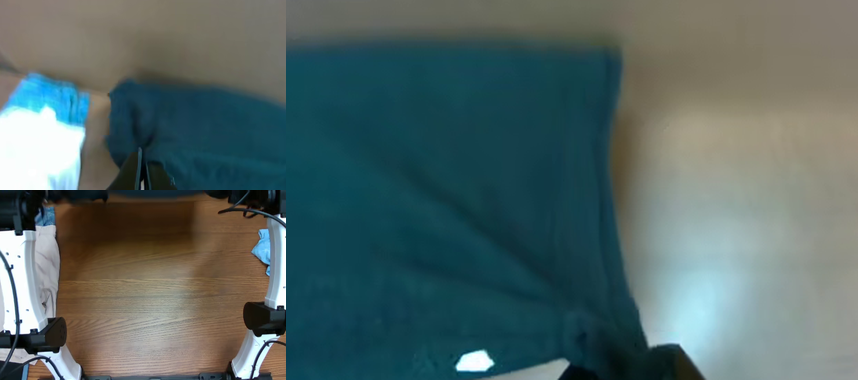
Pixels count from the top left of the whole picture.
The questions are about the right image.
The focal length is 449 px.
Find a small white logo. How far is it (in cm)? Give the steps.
Location: (474, 361)
Endpoints: (455, 364), (491, 359)
Size in the image = sqrt((491 - 455)^2 + (364 - 359)^2) = 36 px
True size: about 3.2 cm
Distance from the camera = focal length * true size / size in the image = 449 * 3.2 / 36 = 39.9 cm
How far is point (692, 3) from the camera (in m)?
0.34
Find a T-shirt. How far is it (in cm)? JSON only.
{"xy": [387, 205], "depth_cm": 40.4}
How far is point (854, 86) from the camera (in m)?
0.45
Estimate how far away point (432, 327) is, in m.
0.40
